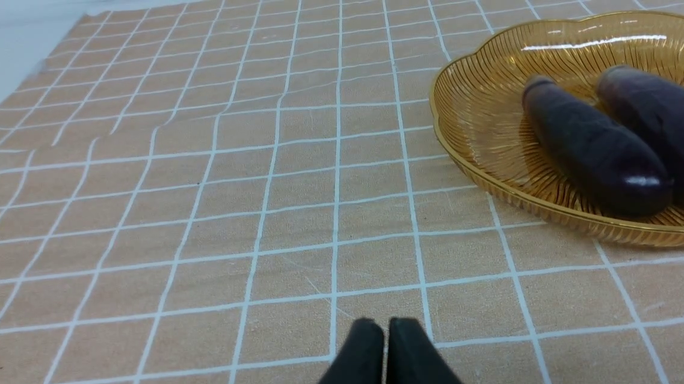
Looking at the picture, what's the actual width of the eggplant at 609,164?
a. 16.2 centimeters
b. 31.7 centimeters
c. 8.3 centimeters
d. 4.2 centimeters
d
